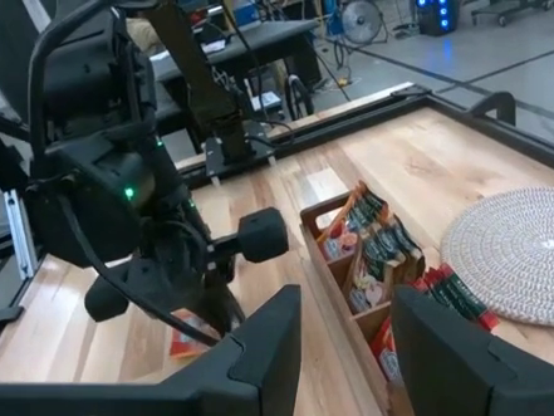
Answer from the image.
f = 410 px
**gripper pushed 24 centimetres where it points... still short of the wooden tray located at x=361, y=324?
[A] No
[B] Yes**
A

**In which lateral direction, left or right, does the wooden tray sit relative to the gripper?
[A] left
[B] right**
B

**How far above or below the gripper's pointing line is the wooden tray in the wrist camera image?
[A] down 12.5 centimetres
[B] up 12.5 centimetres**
A

